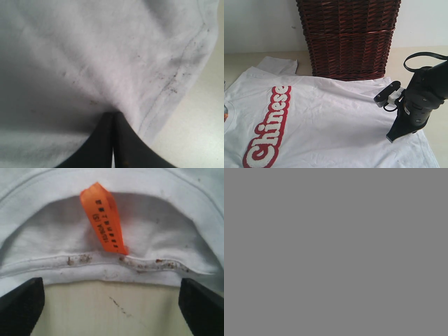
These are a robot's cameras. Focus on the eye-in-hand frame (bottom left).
Query: Find the true width of the orange tag @ (105, 220). Answer in mm.
Result: Side to side, the width of the orange tag @ (105, 220) is about 18 millimetres.
Query: So which is further, the orange tag @ (105, 220) or the collar @ (105, 265)?
Result: Depth comparison of the orange tag @ (105, 220) and the collar @ (105, 265): the farther is the collar.
